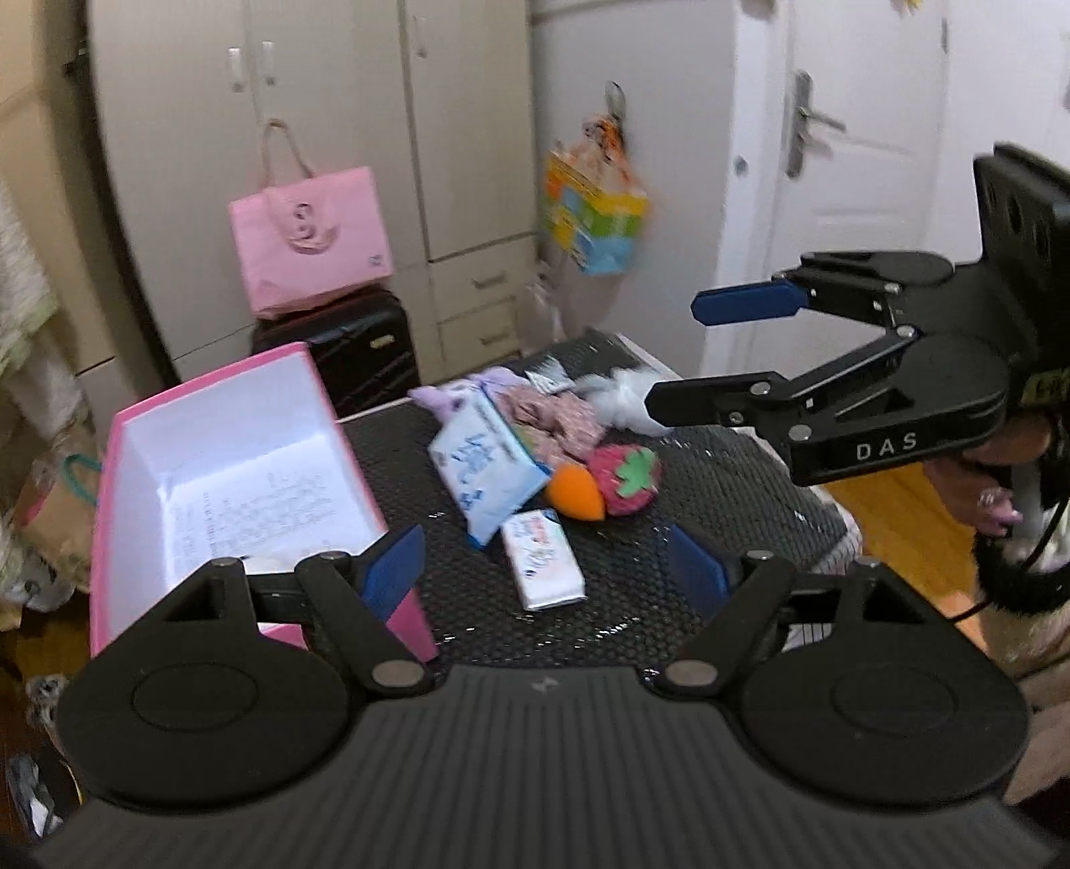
If only a small saucer is free to put one down on, which would fit on it more easily, the blue-white tissue pack at <488, 472> or the orange sponge egg at <574, 493>?
Answer: the orange sponge egg
Which side of the image has the pink box at <239, 460> in it, right or left?
Answer: left
Claim one says the orange sponge egg at <574, 493> is the smaller object; claim two says the blue-white tissue pack at <488, 472> is the smaller object. Which is wrong, claim one or claim two?
Answer: claim two
